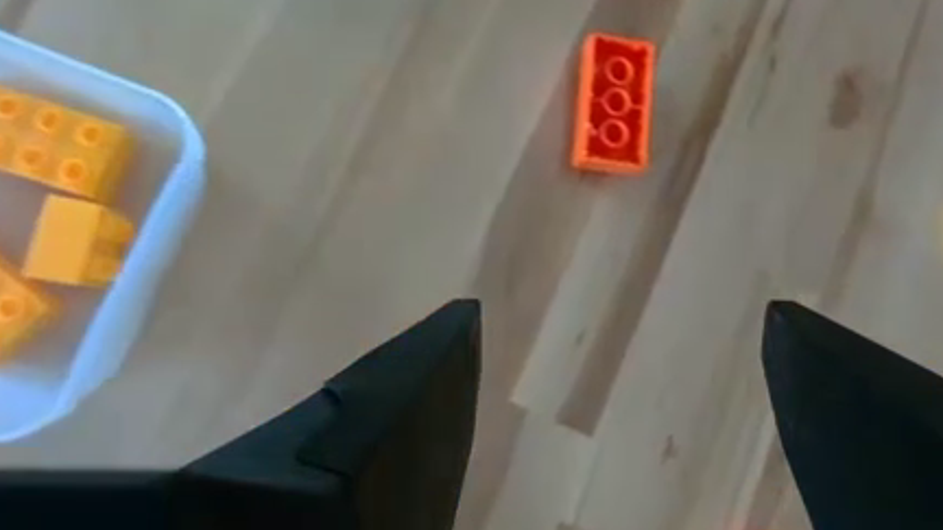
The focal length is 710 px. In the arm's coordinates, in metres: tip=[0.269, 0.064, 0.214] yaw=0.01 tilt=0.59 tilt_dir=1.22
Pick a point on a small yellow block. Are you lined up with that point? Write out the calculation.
Small yellow block: pixel (81, 236)
Where the gripper would land: (481, 348)
Error right in the image ≈ -0.159 m
Error up in the image ≈ 0.042 m
Image right, in the arm's axes = (cos(yaw), sin(yaw)) = (cos(0.01), sin(0.01)) = (1.000, 0.010)
Image up, in the arm's axes = (-sin(yaw), cos(yaw)) = (-0.010, 1.000)
Move = error right · image right + error up · image up = -0.159 · (1.000, 0.010) + 0.042 · (-0.010, 1.000) = (-0.159, 0.040) m
Goal = tip + move = (0.269, 0.064) + (-0.159, 0.040) = (0.110, 0.104) m
Length of the move = √((-0.159)² + 0.040²) = 0.164 m
Lined up (within 0.02 m)? 0.164 ≥ 0.02, so no
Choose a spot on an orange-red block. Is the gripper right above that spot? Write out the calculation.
Orange-red block: pixel (612, 101)
Where the gripper would land: (481, 348)
Error right in the image ≈ 0.060 m
Error up in the image ≈ 0.120 m
Image right, in the arm's axes = (cos(yaw), sin(yaw)) = (cos(0.01), sin(0.01)) = (1.000, 0.010)
Image up, in the arm's axes = (-sin(yaw), cos(yaw)) = (-0.010, 1.000)
Move = error right · image right + error up · image up = 0.060 · (1.000, 0.010) + 0.120 · (-0.010, 1.000) = (0.059, 0.121) m
Goal = tip + move = (0.269, 0.064) + (0.059, 0.121) = (0.328, 0.185) m
Length of the move = √(0.059² + 0.121²) = 0.135 m
Lined up (within 0.02 m)? 0.135 ≥ 0.02, so no
